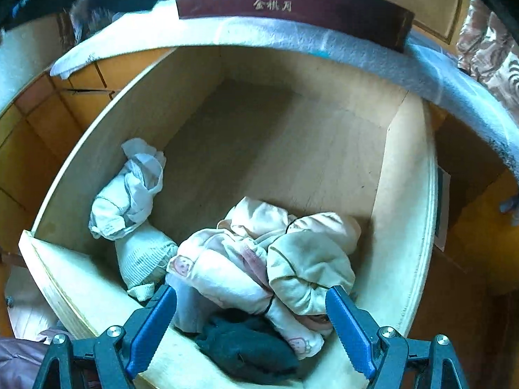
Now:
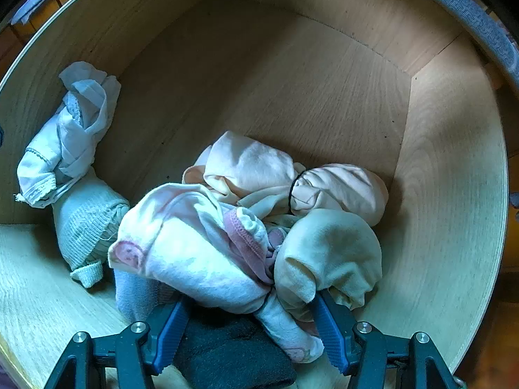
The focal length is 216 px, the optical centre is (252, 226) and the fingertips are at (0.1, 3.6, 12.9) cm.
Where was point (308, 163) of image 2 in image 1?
[300, 215]
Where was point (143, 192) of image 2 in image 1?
[189, 234]
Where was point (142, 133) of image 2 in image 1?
[187, 195]
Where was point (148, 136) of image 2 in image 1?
[191, 197]
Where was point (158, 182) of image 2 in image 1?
[199, 227]
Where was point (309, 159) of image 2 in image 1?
[302, 212]
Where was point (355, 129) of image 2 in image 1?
[337, 183]
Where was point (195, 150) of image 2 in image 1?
[224, 210]
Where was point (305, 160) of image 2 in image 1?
[298, 213]
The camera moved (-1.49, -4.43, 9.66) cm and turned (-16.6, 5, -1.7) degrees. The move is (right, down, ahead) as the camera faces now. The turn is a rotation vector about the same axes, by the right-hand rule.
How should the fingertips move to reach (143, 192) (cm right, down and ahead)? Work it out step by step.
Match in image 1: (189, 234)
Lens distortion: too large to triangulate
Estimated depth ≈ 17.2 cm
Right of the camera ≈ -9.6 cm
Down from the camera ≈ -3.1 cm
Offset = (right, down, depth) − fingertips = (-9.6, -3.1, 17.2) − (0.1, 3.6, 12.9) = (-9.7, -6.7, 4.3) cm
Between the fingers? no
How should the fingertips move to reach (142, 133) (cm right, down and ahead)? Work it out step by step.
Match in image 1: (187, 195)
Lens distortion: too large to triangulate
Estimated depth ≈ 16.9 cm
Right of the camera ≈ -10.2 cm
Down from the camera ≈ -8.7 cm
Offset = (right, down, depth) − fingertips = (-10.2, -8.7, 16.9) − (0.1, 3.6, 12.9) = (-10.3, -12.3, 4.0) cm
Between the fingers? no
